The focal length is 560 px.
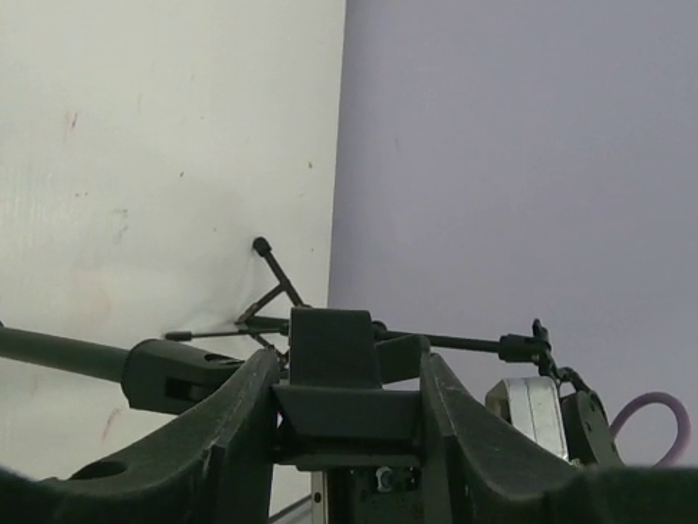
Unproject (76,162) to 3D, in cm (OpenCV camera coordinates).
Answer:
(-20.0, -7.2, 42.6)

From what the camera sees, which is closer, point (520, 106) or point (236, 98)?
point (236, 98)

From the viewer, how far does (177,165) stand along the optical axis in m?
0.515

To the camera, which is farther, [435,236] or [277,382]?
[435,236]

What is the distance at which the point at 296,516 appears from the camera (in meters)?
0.701

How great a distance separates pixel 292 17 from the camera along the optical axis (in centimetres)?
67.1

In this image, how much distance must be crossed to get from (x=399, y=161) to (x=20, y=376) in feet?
1.747

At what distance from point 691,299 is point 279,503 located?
53.6 centimetres

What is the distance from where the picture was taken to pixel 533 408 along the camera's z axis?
0.782 feet

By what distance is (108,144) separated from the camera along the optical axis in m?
0.450

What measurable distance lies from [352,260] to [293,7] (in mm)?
328

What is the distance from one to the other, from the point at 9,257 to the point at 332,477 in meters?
0.259

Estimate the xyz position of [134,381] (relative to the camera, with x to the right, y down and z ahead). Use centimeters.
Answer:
(-6.5, 3.6, 17.1)

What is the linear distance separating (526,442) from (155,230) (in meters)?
0.456

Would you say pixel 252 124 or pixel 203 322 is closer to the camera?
pixel 203 322

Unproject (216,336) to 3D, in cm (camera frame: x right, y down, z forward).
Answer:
(-13.1, 7.5, 56.1)

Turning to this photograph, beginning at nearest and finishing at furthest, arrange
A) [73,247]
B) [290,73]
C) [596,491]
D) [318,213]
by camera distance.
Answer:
[596,491] → [73,247] → [290,73] → [318,213]

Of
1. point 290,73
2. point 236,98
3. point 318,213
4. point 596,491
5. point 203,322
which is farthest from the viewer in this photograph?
point 318,213

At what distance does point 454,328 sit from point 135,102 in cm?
45.9

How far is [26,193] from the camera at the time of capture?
0.393 metres

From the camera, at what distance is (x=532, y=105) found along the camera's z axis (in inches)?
27.50

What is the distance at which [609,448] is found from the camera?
31.6 centimetres

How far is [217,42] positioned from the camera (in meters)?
0.558
